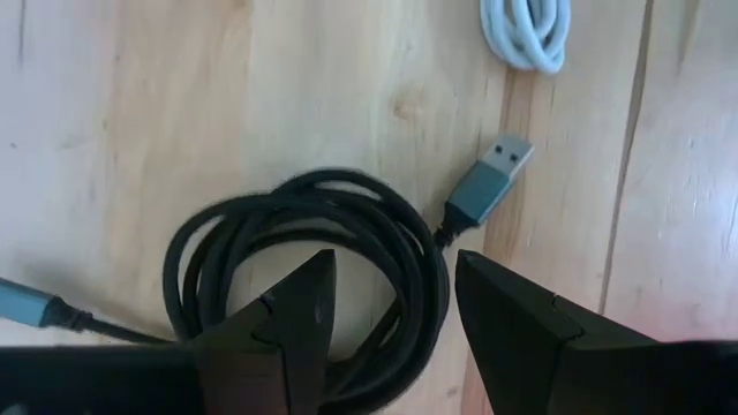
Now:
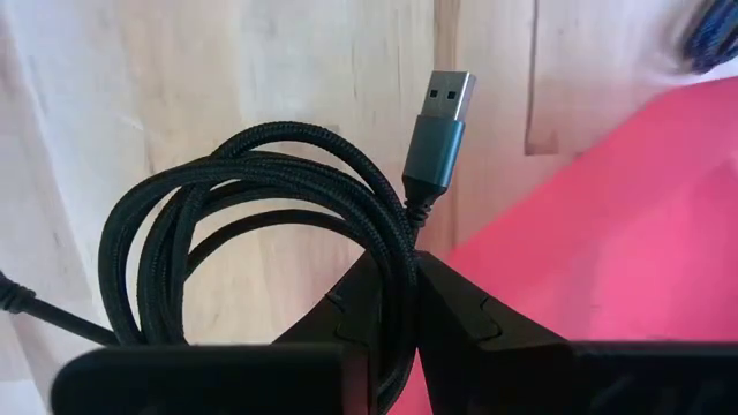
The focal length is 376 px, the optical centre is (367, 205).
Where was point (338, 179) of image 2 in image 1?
moved
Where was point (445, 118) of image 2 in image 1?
moved
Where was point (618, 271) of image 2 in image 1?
out of view
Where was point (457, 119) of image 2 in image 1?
moved
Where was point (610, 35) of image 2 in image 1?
[704, 301]
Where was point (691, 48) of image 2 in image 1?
out of view
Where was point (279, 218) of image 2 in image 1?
on the gripper
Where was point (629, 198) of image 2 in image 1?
out of view
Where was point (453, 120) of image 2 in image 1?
moved
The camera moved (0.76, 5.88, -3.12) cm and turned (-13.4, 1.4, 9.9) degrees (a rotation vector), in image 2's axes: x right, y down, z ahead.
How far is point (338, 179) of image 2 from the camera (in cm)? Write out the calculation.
Match in image 1: it moved, so can't triangulate
Depth by eye ≈ 9.2 cm
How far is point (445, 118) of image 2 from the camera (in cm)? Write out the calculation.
Match in image 1: it moved, so can't triangulate
Depth by eye ≈ 10.2 cm
